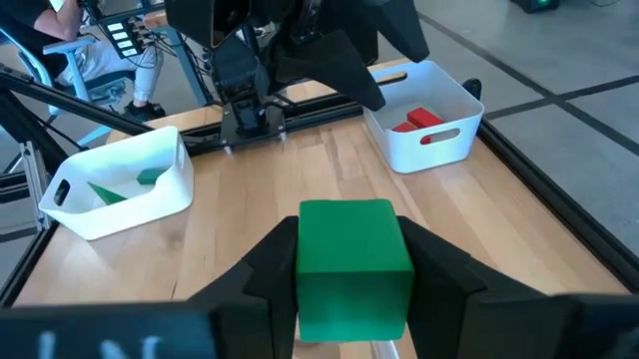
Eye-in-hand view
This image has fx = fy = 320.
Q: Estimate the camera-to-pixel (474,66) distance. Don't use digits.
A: Two hundred twenty-four centimetres
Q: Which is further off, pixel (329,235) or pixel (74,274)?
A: Pixel (74,274)
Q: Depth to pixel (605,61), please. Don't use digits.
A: Two hundred centimetres
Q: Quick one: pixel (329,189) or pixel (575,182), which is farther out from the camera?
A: Pixel (575,182)
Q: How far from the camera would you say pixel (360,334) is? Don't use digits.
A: Nine centimetres
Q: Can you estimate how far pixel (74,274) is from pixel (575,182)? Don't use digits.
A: One hundred seventy-one centimetres
